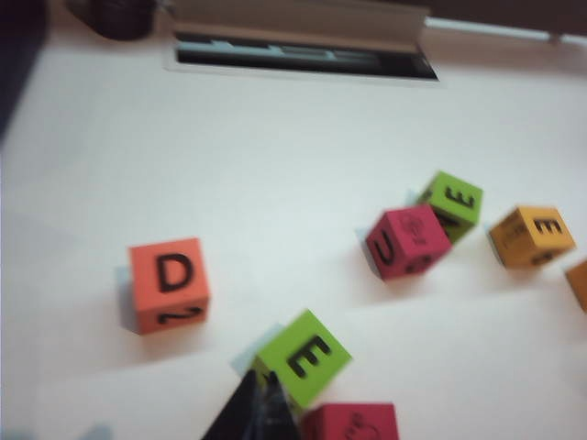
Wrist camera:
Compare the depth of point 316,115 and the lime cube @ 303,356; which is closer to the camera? The closer one is the lime cube @ 303,356.
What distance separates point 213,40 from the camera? It's roughly 54.9 cm from the lens.
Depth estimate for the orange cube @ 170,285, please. The orange cube @ 170,285 sits about 29.4 cm away.
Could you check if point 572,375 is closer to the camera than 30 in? yep
